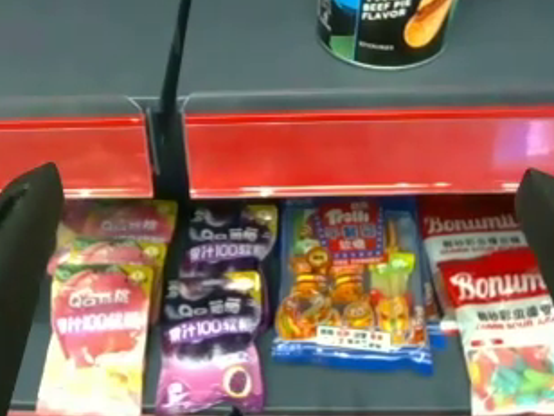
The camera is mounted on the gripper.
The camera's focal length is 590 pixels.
- Estimate how far from the lens the candy packs at (357,285) is.
(A) 1251 mm
(B) 640 mm
- B
- Looking at this photo, what's the depth of the surface at (134,179)?
(A) 595 mm
(B) 275 mm
- B
- Find the distance between the surface at (112,150) and the camera.
(A) 57 mm
(B) 125 mm
(C) 271 mm
- C
- Straight-line distance, the surface at (232,74) to the candy packs at (357,285)?
(A) 264 mm
(B) 408 mm
- B
- how far is it the surface at (134,179) to the surface at (94,134)
- 27 mm
